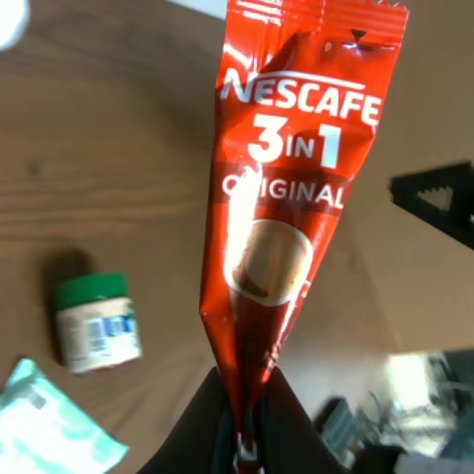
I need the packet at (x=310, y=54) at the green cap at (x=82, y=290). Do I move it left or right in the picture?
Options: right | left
left

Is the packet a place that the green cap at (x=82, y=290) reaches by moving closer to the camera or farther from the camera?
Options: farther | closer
closer

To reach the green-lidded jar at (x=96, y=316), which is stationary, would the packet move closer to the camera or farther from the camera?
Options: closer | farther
farther

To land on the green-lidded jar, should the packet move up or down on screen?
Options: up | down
down

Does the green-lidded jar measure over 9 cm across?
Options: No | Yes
No

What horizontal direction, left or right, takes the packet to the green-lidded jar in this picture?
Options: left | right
left

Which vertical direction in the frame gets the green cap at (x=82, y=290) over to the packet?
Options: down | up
up

